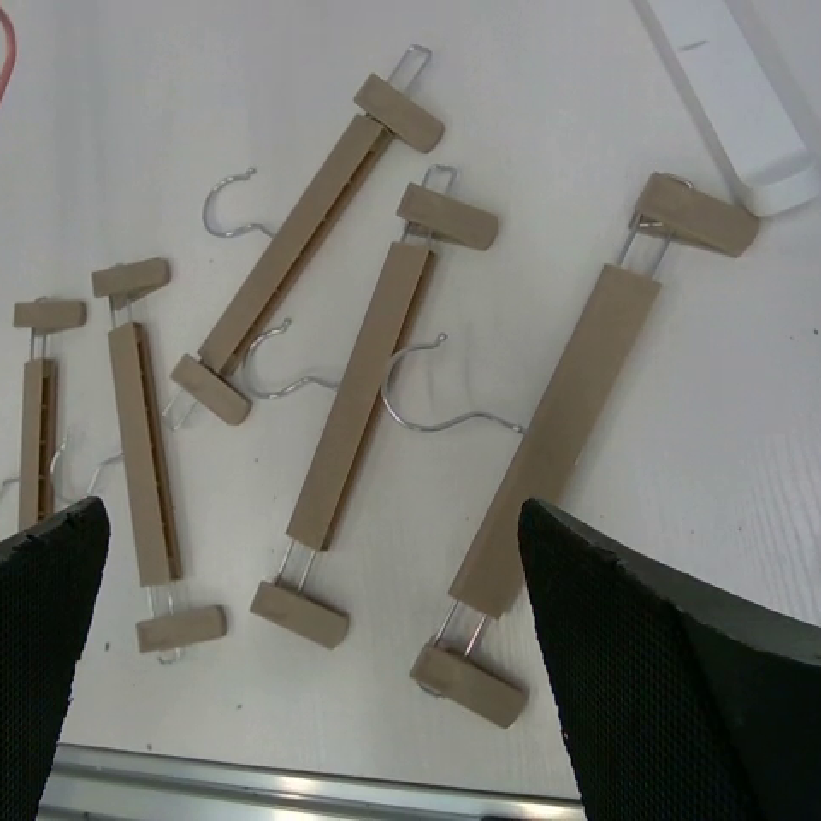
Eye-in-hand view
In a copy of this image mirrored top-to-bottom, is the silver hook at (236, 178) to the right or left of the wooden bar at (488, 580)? left
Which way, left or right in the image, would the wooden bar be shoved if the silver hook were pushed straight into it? right
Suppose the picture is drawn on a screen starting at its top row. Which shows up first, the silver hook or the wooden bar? the silver hook
